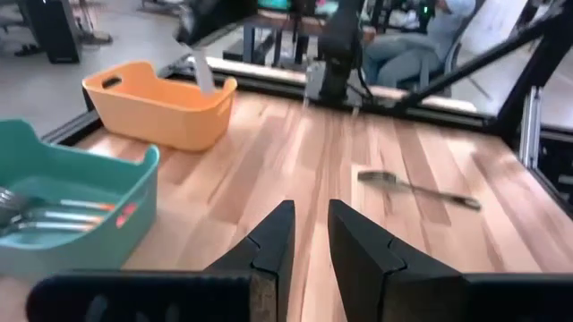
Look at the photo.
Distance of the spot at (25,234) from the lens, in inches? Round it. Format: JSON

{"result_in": 11}

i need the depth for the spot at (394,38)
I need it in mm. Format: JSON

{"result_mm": 1782}

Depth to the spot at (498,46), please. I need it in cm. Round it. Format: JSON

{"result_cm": 52}

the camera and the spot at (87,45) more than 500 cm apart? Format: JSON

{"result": false}

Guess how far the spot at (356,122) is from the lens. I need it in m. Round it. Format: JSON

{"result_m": 0.58}

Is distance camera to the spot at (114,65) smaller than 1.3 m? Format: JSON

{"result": false}

